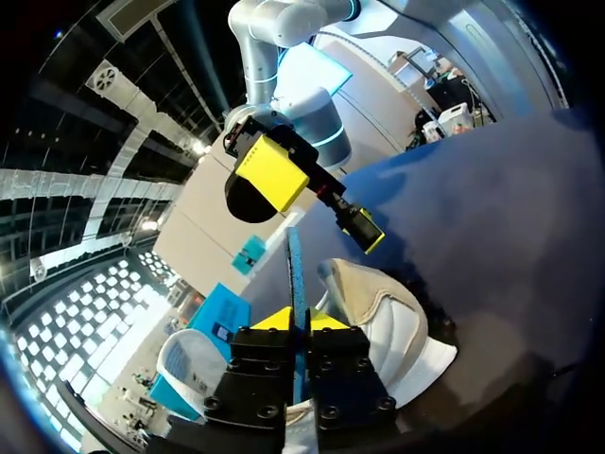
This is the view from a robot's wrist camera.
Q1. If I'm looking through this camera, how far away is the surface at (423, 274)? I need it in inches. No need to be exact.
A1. 7 in.

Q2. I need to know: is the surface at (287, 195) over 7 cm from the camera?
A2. Yes.

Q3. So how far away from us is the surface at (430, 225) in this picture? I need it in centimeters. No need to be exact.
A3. 22 cm.

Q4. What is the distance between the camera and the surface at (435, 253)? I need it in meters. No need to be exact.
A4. 0.19 m.

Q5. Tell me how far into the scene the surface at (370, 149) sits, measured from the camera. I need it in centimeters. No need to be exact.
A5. 215 cm.

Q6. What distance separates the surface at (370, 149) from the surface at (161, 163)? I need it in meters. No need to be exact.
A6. 5.85 m.

